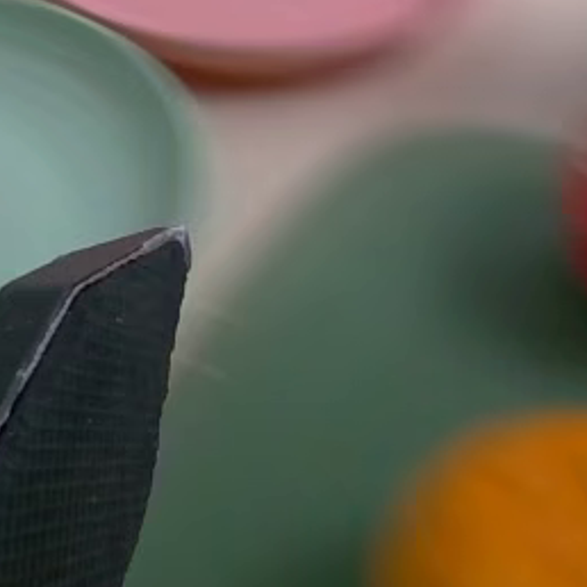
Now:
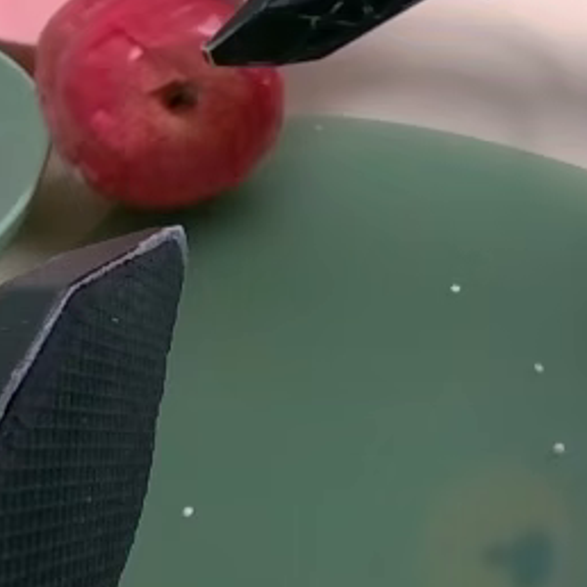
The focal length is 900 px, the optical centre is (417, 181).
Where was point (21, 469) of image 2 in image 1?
on the gripper
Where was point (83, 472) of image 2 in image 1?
on the gripper
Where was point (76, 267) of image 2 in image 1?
on the gripper
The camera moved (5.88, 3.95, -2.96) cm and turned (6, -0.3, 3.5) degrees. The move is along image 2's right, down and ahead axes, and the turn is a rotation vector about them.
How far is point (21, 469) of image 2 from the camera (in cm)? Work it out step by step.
Same point in image 1: it moves with the camera, so can't triangulate
Depth by eye ≈ 6.4 cm
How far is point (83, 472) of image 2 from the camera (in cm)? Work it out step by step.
Same point in image 1: it moves with the camera, so can't triangulate
Depth by eye ≈ 7.3 cm
